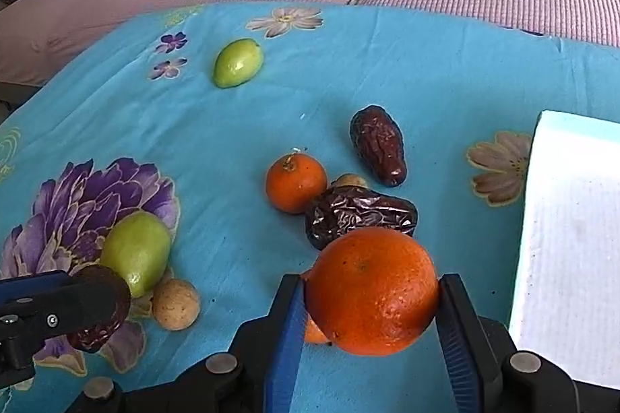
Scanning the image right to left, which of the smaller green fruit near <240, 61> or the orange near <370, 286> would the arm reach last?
The smaller green fruit.
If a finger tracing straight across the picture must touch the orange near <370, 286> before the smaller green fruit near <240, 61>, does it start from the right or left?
Right.
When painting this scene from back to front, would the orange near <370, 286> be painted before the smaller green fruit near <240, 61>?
No.
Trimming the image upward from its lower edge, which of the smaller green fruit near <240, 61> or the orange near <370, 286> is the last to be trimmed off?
The smaller green fruit.
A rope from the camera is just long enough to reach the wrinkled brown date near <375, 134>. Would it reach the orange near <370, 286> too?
Yes.
